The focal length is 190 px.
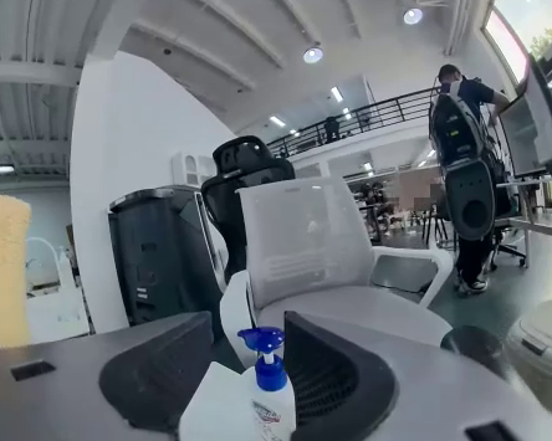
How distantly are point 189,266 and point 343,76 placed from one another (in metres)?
6.296

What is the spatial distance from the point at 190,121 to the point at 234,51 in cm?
354.3

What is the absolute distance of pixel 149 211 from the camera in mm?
918

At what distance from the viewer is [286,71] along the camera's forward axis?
200.71 inches

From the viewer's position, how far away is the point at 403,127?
4.069m

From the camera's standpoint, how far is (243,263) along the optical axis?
93.8 centimetres

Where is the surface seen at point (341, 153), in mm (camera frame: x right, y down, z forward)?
(1805, -1810, 4985)

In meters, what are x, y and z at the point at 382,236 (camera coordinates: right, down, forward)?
(2.412, 0.355, 4.106)

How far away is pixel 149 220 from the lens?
91.6 centimetres

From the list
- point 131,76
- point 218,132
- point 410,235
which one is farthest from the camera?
point 410,235

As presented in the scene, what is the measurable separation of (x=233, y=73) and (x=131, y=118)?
4.311 m

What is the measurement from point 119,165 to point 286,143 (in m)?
5.163

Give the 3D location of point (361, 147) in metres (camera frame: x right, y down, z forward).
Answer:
(2.295, -1.922, 4.761)

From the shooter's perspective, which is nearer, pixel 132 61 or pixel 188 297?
pixel 188 297

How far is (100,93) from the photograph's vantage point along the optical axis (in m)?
0.895

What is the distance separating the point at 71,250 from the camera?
4.401 feet

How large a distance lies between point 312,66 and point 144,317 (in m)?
6.803

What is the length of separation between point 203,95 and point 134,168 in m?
4.972

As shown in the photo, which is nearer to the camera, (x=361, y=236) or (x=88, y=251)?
(x=361, y=236)

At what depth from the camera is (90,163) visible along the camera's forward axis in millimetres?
875

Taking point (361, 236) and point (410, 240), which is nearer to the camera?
point (361, 236)

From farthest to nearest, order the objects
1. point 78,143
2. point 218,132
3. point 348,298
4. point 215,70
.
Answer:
point 215,70 → point 218,132 → point 78,143 → point 348,298

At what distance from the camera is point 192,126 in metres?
2.698
